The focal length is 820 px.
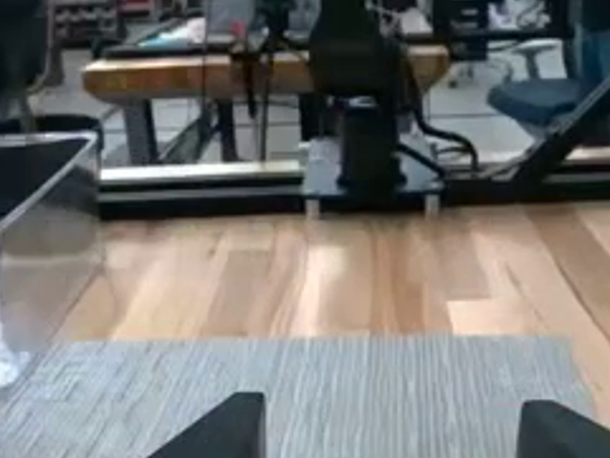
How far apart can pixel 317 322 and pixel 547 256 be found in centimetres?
19.7

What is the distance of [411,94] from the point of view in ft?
2.501

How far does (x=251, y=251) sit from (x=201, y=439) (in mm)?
589

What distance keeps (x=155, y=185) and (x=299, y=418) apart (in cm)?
42.9

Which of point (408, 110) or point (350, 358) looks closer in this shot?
point (350, 358)

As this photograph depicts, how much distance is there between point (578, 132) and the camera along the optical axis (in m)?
0.731

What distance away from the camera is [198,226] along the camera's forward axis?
0.748 m

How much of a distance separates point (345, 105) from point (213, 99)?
1.203m

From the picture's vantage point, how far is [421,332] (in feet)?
1.697

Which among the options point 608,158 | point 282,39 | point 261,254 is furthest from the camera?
point 282,39

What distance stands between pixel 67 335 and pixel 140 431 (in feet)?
0.478

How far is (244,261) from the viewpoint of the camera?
65.3cm

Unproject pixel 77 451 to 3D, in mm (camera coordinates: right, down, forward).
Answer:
(-118, 116, 422)

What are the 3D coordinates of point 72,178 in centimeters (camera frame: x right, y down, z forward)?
(-16.8, -3.6, 60.5)

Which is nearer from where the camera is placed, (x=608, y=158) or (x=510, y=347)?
(x=510, y=347)

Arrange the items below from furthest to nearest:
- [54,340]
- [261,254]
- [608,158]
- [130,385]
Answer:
[608,158]
[261,254]
[54,340]
[130,385]

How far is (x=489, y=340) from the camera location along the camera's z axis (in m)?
0.503

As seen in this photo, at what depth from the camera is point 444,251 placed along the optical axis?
0.646 metres

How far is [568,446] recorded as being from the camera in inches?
3.43

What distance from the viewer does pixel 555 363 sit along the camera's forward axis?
0.470 meters

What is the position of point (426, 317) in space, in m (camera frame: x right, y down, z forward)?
(0.081, 0.059, 0.540)

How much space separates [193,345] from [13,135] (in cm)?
29.1

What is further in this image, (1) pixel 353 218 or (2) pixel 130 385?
(1) pixel 353 218
